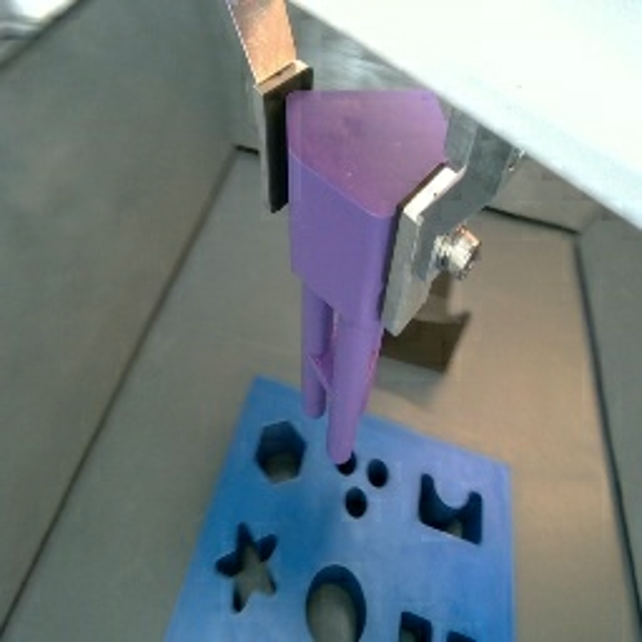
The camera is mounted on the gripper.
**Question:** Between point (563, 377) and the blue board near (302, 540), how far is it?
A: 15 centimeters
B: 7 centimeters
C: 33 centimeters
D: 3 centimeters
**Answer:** C

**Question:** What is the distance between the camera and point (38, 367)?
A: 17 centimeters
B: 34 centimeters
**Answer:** B

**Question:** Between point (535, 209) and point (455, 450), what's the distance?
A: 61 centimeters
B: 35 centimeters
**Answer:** B

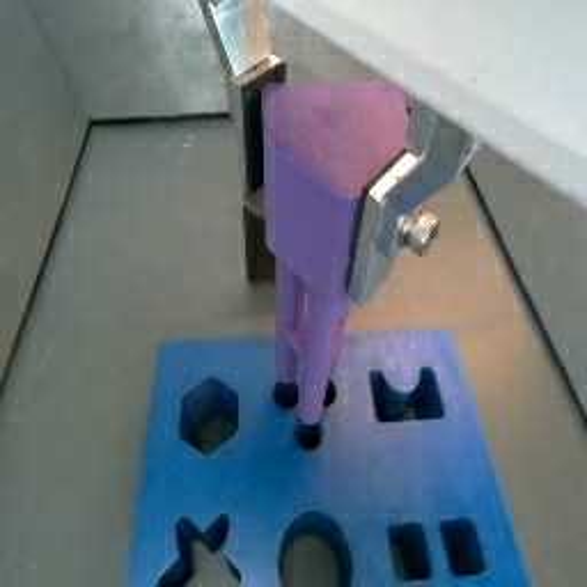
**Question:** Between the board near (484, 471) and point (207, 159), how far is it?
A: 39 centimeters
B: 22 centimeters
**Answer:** A

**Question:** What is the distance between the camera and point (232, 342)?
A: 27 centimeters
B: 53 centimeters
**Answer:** A

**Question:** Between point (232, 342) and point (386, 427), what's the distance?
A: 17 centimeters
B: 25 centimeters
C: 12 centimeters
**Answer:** C

